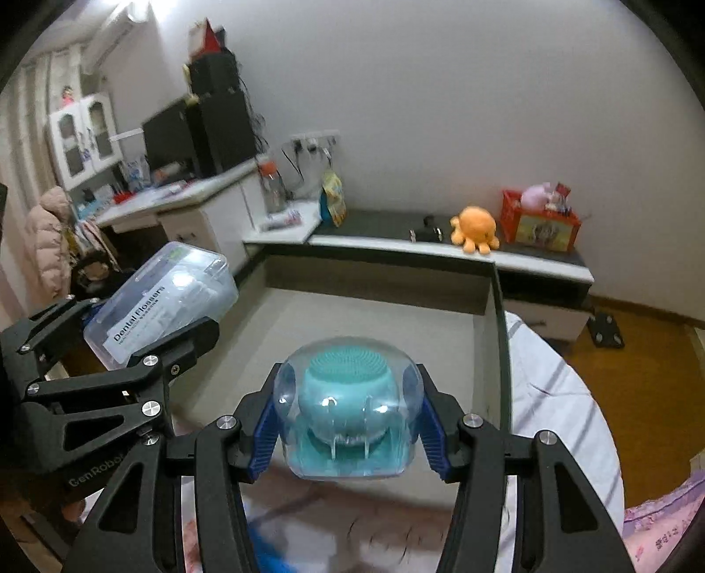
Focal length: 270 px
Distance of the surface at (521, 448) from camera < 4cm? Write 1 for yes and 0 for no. 0
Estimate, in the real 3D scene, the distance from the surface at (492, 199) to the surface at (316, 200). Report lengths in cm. Roughly 82.8cm
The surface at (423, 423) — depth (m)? Roughly 0.090m
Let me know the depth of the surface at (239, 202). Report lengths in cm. Roughly 102.8cm
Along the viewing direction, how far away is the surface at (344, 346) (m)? Roughly 0.122m
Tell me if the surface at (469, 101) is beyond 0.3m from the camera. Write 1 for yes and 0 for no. 1
